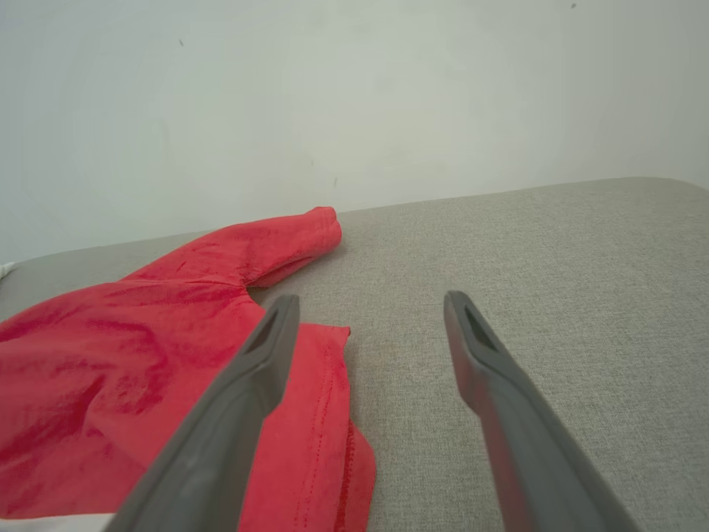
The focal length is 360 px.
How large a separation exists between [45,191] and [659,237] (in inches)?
39.64

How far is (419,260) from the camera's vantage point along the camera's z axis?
32.7 cm

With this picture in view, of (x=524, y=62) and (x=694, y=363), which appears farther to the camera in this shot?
(x=524, y=62)

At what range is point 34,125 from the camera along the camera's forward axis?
705mm

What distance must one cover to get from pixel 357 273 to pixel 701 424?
25.2cm

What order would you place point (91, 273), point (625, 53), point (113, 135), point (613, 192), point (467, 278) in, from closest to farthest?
1. point (467, 278)
2. point (613, 192)
3. point (91, 273)
4. point (625, 53)
5. point (113, 135)

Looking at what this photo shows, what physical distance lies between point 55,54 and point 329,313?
0.708 meters

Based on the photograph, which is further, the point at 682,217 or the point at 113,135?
the point at 113,135

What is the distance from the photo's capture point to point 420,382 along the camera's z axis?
21.4 cm

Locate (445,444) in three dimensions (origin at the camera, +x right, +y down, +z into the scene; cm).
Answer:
(4.8, 9.4, 18.0)

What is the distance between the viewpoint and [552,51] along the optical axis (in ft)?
1.758

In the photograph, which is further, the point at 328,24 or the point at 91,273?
the point at 328,24

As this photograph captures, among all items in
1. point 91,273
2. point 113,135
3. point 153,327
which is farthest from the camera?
point 113,135

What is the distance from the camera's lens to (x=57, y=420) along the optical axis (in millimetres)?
213

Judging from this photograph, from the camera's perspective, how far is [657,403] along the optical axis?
0.557ft

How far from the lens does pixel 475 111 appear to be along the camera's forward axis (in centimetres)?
58.9

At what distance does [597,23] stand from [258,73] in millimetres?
516

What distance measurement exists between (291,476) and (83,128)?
777 millimetres

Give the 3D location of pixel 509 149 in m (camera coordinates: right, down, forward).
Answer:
(0.263, -0.197, 0.606)

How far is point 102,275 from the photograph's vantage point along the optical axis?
440mm

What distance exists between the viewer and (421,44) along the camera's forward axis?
1.841 ft

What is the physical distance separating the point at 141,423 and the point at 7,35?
0.782 m

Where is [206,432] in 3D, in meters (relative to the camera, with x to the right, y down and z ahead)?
(-0.027, 0.031, 0.067)
